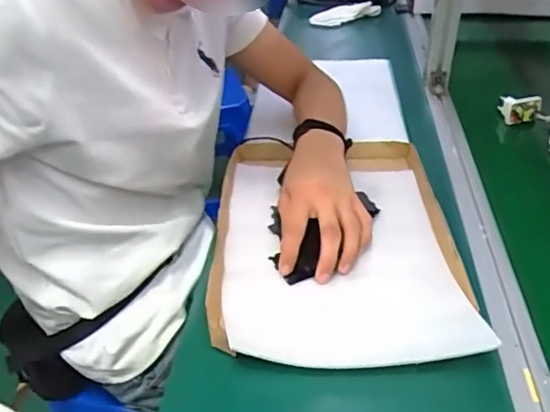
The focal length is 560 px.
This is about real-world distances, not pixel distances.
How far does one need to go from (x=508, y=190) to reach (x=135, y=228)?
573mm

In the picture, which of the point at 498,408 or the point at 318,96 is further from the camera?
the point at 318,96

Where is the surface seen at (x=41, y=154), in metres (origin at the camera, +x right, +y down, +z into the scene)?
(-0.235, -0.052, 0.577)

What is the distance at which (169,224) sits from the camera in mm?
733

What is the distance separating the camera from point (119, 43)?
0.571 m

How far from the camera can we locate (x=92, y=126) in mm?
582

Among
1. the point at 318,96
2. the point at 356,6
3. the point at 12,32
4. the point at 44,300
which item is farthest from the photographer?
the point at 356,6

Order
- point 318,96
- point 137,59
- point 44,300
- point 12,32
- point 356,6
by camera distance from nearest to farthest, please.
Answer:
point 12,32, point 137,59, point 44,300, point 318,96, point 356,6

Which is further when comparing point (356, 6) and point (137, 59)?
point (356, 6)

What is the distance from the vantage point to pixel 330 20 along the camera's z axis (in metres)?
1.342

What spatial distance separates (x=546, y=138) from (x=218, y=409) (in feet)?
2.128

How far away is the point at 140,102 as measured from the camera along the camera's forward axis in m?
0.570

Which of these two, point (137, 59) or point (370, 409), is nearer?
point (370, 409)

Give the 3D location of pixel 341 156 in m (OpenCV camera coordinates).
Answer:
(0.076, -0.057, 0.634)

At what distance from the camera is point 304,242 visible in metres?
0.590

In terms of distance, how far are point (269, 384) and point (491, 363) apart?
0.196m

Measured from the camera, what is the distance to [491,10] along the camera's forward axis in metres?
1.412

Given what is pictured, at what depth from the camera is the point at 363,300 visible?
54.5 cm

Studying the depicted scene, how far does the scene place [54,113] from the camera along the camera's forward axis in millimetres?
530

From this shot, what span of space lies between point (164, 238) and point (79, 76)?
0.787 feet

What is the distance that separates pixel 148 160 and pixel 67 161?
9.4 centimetres

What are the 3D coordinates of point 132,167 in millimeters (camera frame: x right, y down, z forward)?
(-161, -44, 639)

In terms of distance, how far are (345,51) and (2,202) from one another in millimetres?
892
